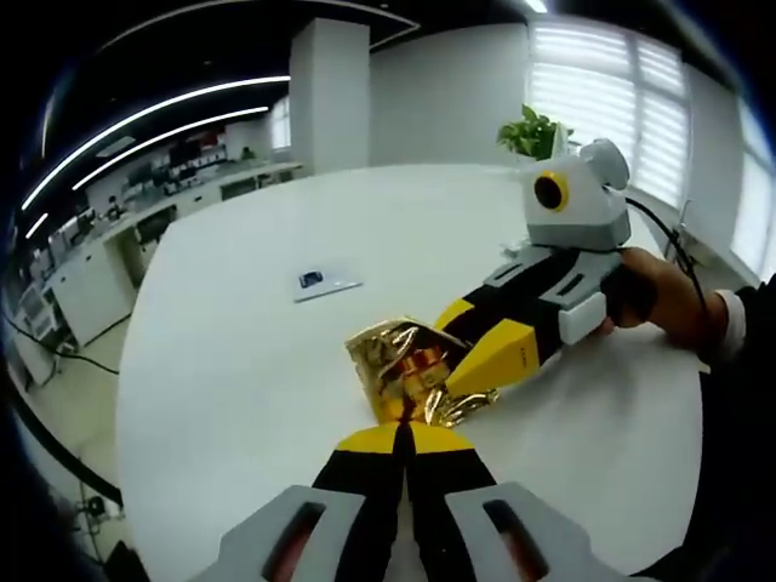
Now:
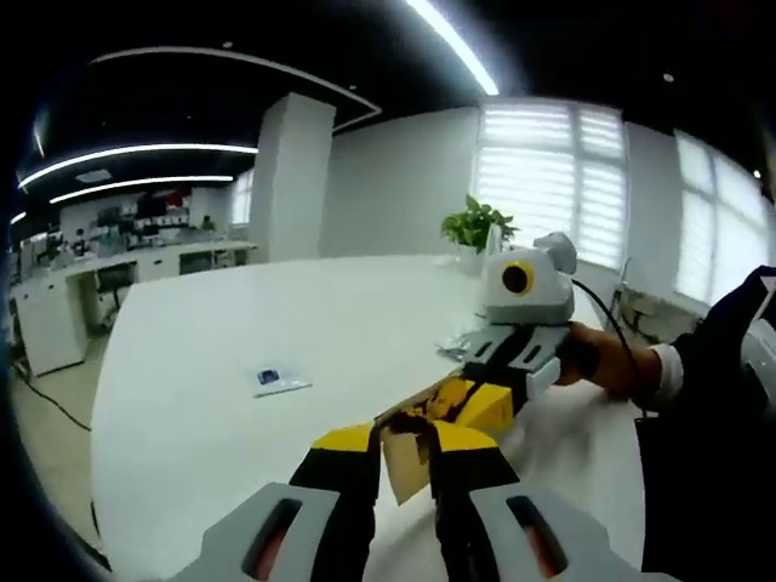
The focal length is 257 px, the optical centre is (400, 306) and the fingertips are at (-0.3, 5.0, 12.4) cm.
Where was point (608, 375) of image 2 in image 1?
[670, 316]
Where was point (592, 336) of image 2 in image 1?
[652, 267]
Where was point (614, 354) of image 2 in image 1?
[680, 291]
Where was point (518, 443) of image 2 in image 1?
[559, 388]
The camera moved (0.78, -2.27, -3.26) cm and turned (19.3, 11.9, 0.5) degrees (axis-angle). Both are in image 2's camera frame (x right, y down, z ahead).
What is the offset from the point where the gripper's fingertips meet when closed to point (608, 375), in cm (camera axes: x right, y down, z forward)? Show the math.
Same point in image 1: (670, 316)
Lens distortion: too large to triangulate
Estimated depth ≈ 21.2 cm
Right of the camera ≈ 23.5 cm
Down from the camera ≈ 7.7 cm
From the fingertips = (right, down, depth) − fingertips = (23.5, 7.7, 21.2) − (-0.3, 5.0, 12.4) = (23.8, 2.7, 8.8) cm
Between the fingers? no
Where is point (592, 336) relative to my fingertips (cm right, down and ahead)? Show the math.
Same point in image 1: (652, 267)
Lens distortion: too large to triangulate
Estimated depth ≈ 19.7 cm
Right of the camera ≈ 18.6 cm
Down from the camera ≈ 2.9 cm
From the fingertips = (right, down, depth) − fingertips = (18.6, 2.9, 19.7) − (-0.3, 5.0, 12.4) = (18.9, -2.1, 7.3) cm
Between the fingers? no
